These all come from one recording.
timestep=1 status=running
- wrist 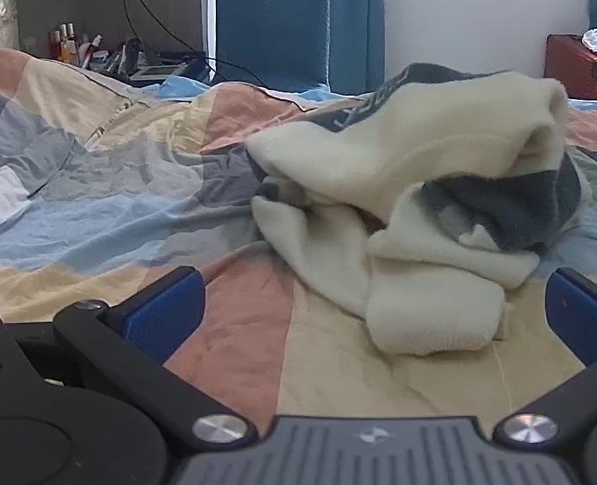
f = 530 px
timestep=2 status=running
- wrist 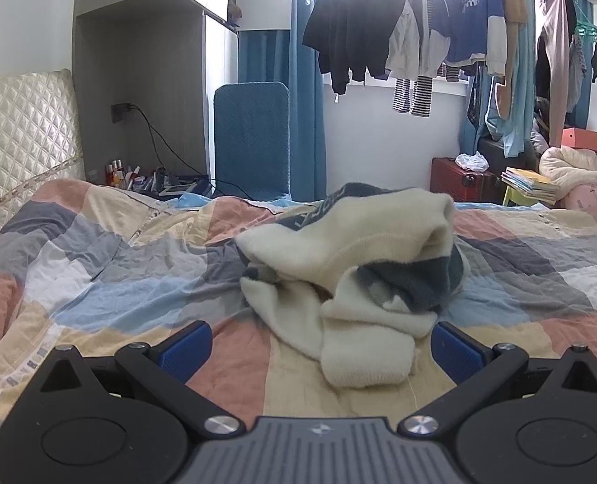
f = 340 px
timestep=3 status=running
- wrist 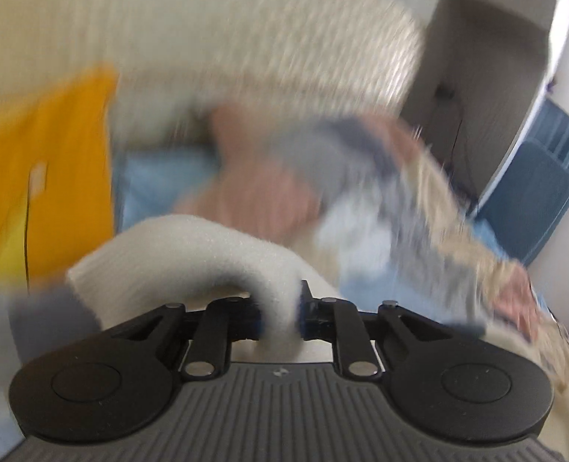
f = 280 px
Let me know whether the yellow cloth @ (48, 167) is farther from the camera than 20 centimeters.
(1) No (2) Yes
(2)
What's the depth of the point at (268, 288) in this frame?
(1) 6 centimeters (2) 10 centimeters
(2)
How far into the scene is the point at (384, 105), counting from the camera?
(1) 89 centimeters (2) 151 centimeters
(1)
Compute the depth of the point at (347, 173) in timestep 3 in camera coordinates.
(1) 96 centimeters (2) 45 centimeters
(2)
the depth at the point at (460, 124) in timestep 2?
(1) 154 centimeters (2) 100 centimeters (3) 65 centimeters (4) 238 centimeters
(4)
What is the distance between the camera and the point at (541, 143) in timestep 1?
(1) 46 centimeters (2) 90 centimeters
(1)
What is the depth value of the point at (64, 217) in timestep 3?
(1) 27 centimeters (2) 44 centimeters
(1)
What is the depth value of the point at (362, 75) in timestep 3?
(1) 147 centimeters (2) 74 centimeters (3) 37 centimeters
(2)
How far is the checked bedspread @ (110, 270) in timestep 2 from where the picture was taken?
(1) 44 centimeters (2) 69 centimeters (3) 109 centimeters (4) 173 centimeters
(2)
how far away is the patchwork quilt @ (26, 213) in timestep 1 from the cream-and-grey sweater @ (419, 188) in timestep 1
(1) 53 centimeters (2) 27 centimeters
(1)
